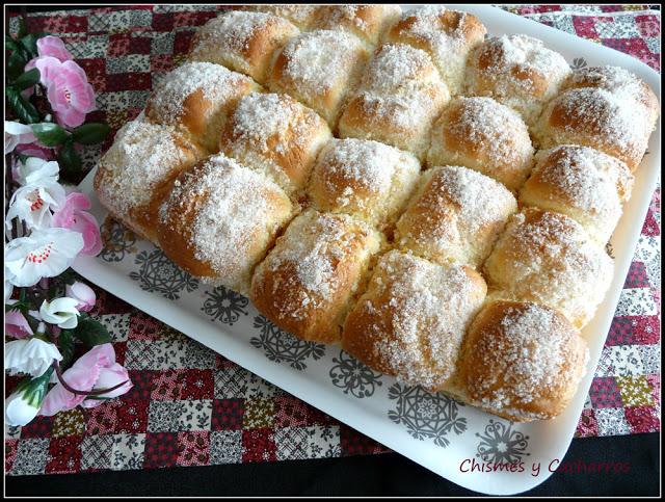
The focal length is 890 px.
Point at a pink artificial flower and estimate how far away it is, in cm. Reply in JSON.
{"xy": [87, 380], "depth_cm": 51.7}
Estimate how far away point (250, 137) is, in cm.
52.0
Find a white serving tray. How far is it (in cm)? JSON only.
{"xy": [355, 384], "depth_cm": 51.8}
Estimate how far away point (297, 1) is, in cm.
59.2
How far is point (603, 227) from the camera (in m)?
0.494
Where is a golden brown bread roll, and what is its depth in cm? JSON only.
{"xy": [221, 220], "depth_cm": 50.0}
